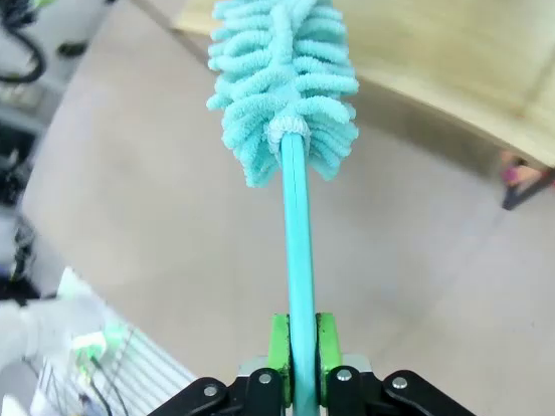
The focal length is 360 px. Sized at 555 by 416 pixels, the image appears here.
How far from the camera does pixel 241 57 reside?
0.517 ft

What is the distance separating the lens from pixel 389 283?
406 mm

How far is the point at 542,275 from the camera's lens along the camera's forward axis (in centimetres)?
34.3

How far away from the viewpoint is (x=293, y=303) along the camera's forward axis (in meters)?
0.13

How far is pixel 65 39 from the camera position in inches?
81.17

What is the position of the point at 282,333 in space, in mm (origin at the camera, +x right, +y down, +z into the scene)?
(2, 46, 128)

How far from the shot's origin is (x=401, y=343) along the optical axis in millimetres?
390

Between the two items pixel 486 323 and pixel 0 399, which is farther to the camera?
pixel 0 399

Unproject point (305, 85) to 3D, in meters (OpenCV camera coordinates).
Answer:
(0.011, -0.052, 0.148)

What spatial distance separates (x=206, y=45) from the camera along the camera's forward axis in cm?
53.9

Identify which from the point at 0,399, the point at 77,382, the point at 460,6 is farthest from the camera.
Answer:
the point at 0,399

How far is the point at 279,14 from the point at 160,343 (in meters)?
0.48

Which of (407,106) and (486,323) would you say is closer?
(486,323)

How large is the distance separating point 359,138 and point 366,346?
0.26 m

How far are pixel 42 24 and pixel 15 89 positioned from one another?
1.734 ft

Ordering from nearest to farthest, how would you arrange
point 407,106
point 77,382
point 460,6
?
1. point 460,6
2. point 407,106
3. point 77,382

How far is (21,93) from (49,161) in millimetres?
2214

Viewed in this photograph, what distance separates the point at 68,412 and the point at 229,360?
628mm

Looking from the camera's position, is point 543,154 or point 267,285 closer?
point 543,154

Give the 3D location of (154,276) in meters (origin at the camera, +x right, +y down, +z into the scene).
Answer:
(-0.184, 0.101, 0.515)

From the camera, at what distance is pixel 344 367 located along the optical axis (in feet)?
0.35

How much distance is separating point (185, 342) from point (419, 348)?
1.043 feet

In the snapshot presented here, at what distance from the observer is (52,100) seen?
1977mm
